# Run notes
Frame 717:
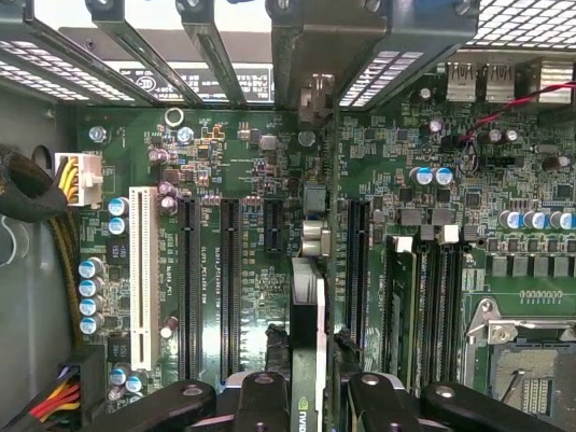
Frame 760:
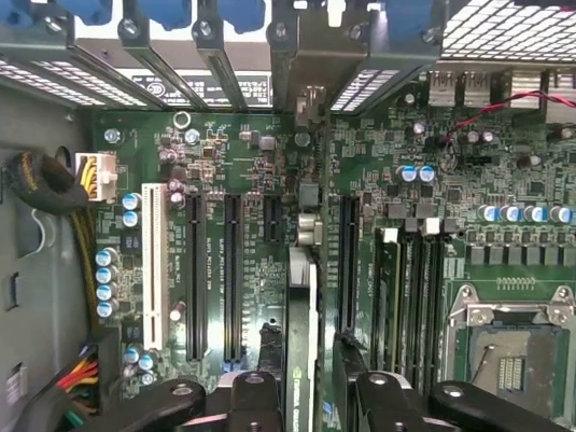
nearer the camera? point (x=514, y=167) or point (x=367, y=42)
point (x=367, y=42)
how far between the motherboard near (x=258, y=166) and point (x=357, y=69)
10.5 cm
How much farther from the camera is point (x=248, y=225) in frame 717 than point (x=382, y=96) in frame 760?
2.8 cm
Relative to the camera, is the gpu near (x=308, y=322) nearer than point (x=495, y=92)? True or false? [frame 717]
true
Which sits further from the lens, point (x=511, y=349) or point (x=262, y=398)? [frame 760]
point (x=511, y=349)
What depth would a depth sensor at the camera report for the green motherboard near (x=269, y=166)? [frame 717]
20.5 cm
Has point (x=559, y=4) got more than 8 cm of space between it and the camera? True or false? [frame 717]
true
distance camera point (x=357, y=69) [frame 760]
12.9 cm
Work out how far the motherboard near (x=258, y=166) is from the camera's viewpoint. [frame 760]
22.6 cm
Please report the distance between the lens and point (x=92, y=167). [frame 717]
19.0 cm
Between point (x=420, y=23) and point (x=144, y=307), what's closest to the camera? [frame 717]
point (x=420, y=23)
